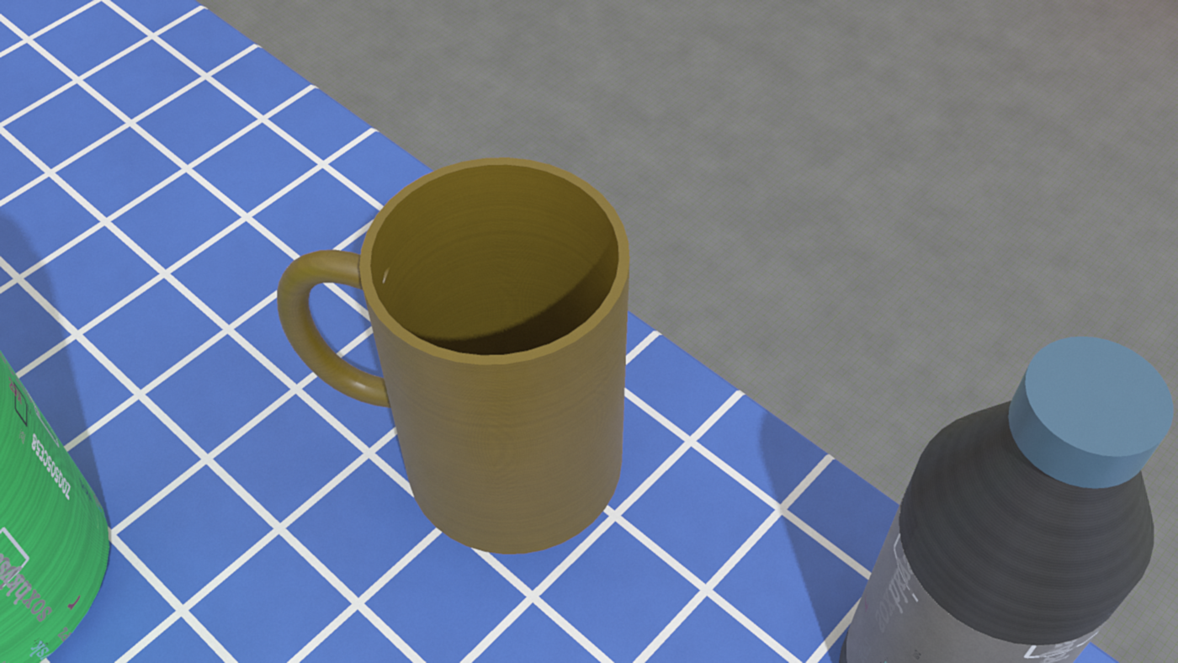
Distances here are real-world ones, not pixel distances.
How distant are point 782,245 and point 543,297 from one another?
1.332 metres

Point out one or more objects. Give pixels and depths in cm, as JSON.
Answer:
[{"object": "bottle", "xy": [1021, 519], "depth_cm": 27.2}]

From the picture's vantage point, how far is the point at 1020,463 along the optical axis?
0.884ft

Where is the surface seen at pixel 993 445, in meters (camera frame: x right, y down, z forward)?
(0.091, 0.026, 0.277)

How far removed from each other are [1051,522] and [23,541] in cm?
27.4

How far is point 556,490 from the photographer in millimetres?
385

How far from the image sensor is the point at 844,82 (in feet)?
6.260

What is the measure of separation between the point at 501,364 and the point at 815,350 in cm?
132.1

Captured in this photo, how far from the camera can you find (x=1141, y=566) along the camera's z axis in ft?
0.933

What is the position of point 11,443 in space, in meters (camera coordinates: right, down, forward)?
(-0.157, 0.031, 0.338)

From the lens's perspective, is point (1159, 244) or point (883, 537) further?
point (1159, 244)

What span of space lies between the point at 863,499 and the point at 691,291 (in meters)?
1.245

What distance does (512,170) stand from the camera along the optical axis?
36.8 centimetres

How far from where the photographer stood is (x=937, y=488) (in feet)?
0.955

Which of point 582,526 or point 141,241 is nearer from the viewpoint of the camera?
point 582,526

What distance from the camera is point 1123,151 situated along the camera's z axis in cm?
181.8

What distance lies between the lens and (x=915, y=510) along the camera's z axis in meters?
0.297

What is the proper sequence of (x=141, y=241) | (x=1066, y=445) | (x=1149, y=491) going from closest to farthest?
(x=1066, y=445) < (x=141, y=241) < (x=1149, y=491)
